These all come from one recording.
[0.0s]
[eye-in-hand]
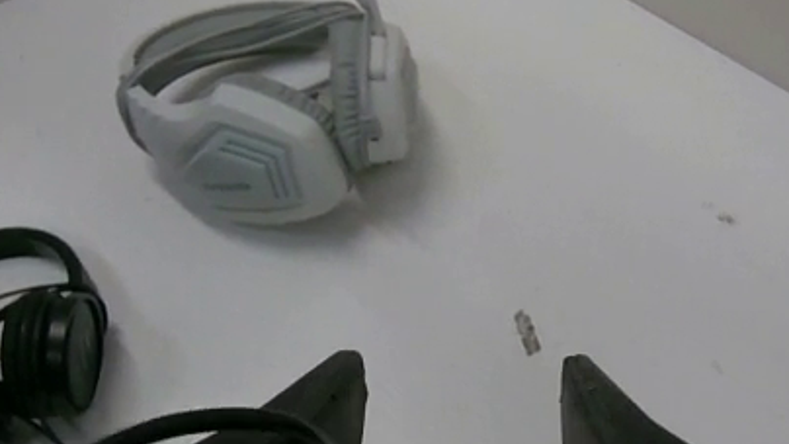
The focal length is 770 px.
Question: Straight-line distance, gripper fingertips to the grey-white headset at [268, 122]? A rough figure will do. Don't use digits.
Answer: thirty-four centimetres

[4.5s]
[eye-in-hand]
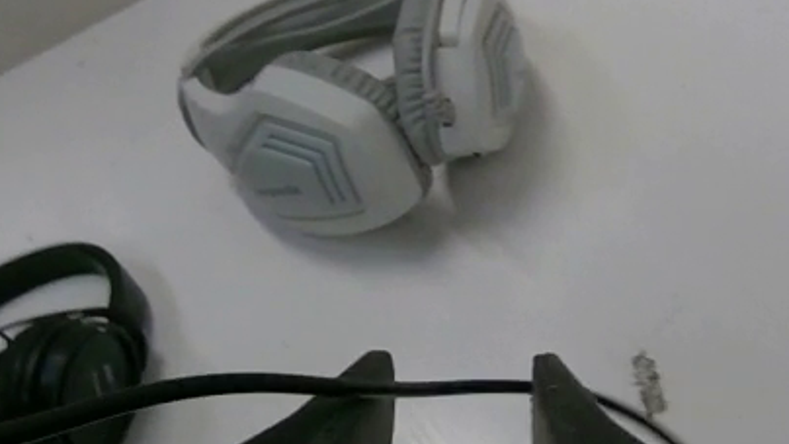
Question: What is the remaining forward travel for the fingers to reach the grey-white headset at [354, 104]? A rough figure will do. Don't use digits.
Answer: twenty-one centimetres

